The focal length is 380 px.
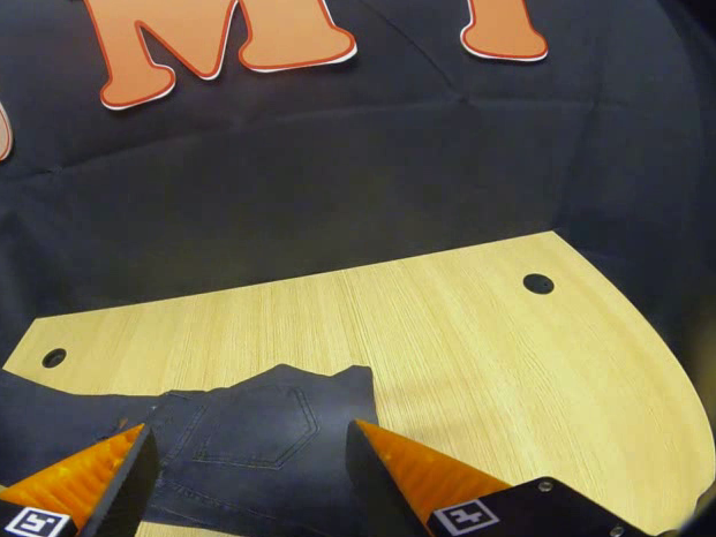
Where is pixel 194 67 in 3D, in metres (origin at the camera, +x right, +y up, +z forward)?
(-0.182, 0.294, 0.372)

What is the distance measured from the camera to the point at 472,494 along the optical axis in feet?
0.306

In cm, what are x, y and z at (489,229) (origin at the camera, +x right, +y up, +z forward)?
(24.2, 7.7, 64.0)

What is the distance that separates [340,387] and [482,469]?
19.2 centimetres

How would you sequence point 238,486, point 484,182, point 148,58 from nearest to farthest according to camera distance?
1. point 238,486
2. point 148,58
3. point 484,182

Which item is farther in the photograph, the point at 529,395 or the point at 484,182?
the point at 484,182

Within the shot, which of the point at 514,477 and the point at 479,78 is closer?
the point at 514,477

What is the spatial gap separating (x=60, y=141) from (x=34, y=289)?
413 mm

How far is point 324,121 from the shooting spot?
1.504 feet

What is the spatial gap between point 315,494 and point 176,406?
21.2cm

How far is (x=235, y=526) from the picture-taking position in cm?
25.9

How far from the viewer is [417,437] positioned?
0.364 metres

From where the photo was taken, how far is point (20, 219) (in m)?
0.467

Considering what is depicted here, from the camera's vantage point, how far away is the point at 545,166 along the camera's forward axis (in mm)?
570

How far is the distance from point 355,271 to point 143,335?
0.382 metres

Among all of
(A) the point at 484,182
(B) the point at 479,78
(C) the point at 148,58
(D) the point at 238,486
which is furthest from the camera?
(A) the point at 484,182

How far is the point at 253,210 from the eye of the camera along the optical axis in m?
0.535

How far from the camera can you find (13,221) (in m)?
0.467

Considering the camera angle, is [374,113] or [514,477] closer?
[514,477]

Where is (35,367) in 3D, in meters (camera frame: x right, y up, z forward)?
(-0.568, -0.211, 0.461)

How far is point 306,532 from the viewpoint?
262 millimetres

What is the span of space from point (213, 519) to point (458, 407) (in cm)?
29.1

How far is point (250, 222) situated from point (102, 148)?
267mm
